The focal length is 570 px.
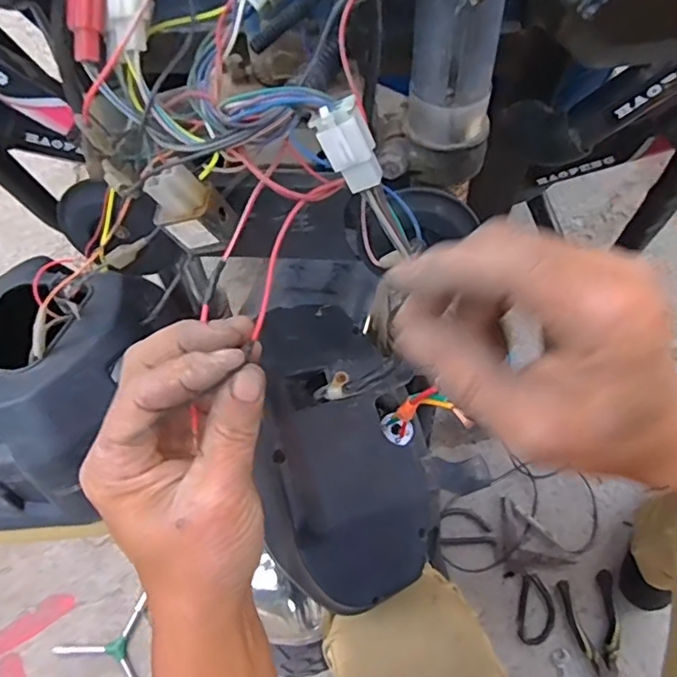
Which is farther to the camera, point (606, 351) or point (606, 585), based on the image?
point (606, 585)

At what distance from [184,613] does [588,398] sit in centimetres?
19.6

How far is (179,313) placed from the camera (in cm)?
47.7

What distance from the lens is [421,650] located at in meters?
0.382

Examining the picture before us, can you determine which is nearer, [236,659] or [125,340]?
[236,659]

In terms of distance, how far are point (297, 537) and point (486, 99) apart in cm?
26.6

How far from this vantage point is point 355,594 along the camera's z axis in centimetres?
34.5

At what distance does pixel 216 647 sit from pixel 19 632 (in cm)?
77.8

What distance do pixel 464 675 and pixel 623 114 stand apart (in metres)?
0.443

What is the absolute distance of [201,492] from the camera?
24.3cm

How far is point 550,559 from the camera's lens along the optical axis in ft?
2.807

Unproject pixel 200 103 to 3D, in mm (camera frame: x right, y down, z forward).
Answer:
(-62, -104, 265)

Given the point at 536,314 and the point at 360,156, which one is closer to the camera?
the point at 536,314

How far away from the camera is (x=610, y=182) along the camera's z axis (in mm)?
1055

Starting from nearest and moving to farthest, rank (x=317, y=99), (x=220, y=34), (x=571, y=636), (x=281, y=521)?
1. (x=317, y=99)
2. (x=220, y=34)
3. (x=281, y=521)
4. (x=571, y=636)

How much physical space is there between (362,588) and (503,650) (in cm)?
61.5

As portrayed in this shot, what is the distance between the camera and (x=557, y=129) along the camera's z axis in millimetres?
500

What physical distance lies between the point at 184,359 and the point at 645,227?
20.73 inches

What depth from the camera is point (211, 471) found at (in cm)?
24.6

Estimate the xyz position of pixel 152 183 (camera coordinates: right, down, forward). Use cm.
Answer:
(-8.9, -7.4, 28.2)

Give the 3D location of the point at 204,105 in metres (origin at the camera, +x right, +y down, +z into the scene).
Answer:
(-0.060, -0.104, 0.265)

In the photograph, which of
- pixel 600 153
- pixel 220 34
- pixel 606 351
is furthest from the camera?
pixel 600 153

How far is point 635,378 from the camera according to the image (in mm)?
199
